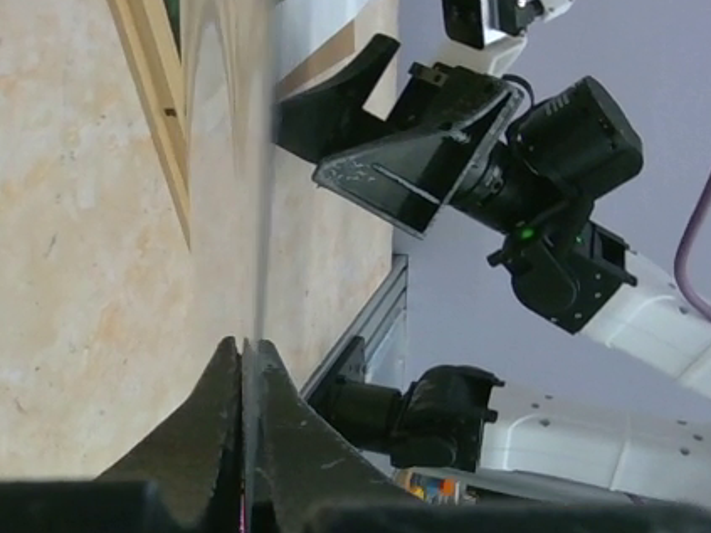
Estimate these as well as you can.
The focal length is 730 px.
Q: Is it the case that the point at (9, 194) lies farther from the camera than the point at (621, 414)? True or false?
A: False
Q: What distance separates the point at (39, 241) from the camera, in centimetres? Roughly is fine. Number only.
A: 29
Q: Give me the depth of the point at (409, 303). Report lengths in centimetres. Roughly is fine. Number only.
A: 100
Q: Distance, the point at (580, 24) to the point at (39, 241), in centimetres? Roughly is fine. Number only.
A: 69
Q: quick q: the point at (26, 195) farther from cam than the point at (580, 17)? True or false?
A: False
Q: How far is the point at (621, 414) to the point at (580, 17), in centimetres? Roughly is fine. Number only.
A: 43
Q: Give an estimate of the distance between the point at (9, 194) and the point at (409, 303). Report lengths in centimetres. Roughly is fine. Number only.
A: 76
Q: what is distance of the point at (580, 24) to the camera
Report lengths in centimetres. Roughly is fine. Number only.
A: 82
